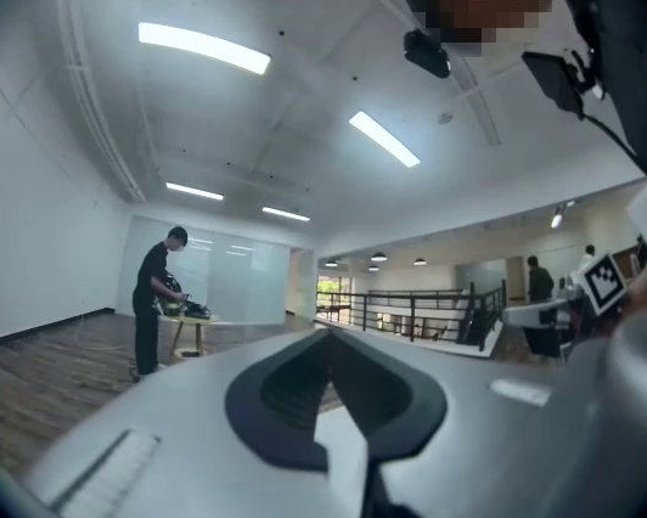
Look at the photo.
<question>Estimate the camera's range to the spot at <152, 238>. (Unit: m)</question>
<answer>3.1m.</answer>
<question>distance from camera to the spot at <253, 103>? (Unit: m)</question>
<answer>1.9m.</answer>
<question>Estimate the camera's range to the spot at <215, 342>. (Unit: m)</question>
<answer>2.7m.</answer>
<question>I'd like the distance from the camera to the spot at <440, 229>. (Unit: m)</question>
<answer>2.8m.</answer>
